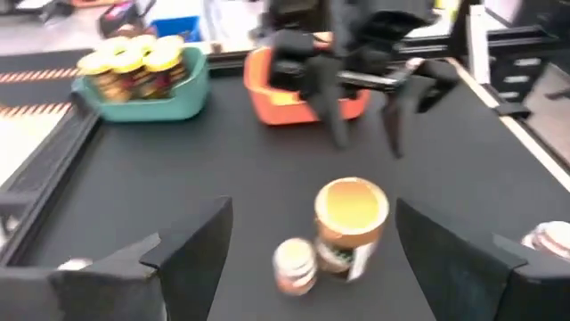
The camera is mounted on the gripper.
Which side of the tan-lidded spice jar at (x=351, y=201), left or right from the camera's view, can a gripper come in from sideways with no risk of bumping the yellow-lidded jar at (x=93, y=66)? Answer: Right.
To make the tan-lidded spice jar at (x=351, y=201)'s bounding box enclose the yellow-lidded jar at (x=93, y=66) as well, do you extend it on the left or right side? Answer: Left.
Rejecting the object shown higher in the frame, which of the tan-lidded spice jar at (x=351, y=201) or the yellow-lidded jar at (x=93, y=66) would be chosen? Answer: The tan-lidded spice jar.
